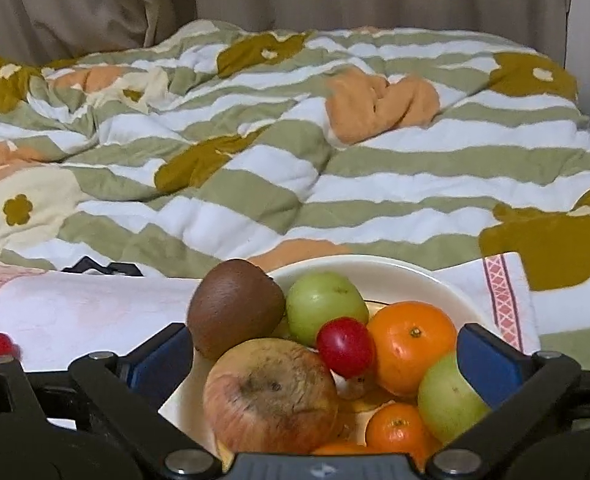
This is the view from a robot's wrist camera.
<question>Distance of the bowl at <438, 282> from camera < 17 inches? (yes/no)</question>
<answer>Yes</answer>
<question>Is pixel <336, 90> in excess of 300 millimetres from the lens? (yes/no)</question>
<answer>Yes</answer>
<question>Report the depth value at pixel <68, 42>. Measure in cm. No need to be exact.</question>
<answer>127 centimetres</answer>
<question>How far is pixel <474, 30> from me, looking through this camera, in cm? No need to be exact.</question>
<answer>121 centimetres</answer>
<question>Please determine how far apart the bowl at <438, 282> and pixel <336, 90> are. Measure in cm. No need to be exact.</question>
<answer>61 centimetres</answer>
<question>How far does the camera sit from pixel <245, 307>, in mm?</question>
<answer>263 millimetres</answer>
